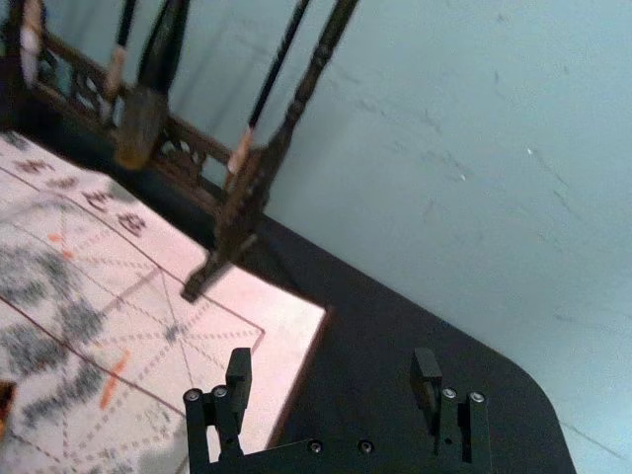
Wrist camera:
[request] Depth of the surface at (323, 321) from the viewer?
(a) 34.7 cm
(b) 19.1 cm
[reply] (a) 34.7 cm
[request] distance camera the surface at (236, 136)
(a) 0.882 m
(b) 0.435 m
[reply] (b) 0.435 m
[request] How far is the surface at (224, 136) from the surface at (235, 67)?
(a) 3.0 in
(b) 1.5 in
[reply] (a) 3.0 in
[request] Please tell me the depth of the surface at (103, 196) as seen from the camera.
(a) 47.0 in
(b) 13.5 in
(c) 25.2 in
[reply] (b) 13.5 in
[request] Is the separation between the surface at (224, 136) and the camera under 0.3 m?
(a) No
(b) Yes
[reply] (a) No
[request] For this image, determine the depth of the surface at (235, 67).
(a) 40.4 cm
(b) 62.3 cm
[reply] (a) 40.4 cm
